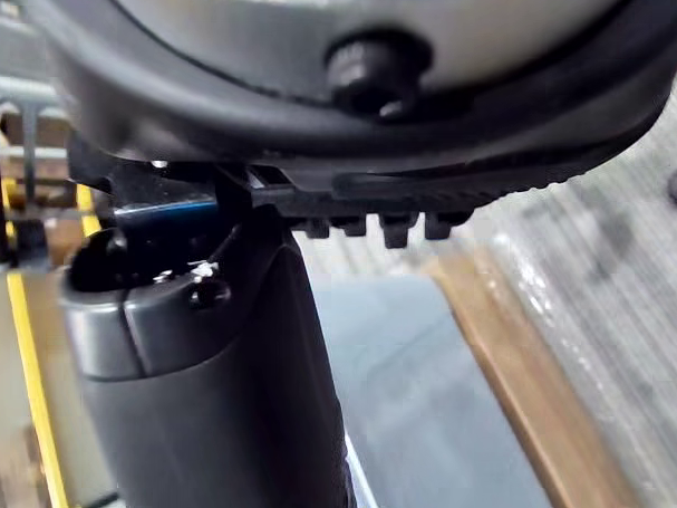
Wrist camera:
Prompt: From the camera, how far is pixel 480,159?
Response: Around 6.3 cm.

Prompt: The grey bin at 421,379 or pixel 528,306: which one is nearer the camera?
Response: Pretty sure it's the grey bin at 421,379.

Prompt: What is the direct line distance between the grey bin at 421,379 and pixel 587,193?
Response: approx 43.5 cm

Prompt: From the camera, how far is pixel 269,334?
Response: It's about 6.6 cm away.

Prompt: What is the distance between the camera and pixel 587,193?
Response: That's 56.2 cm.

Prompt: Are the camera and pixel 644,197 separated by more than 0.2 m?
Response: yes

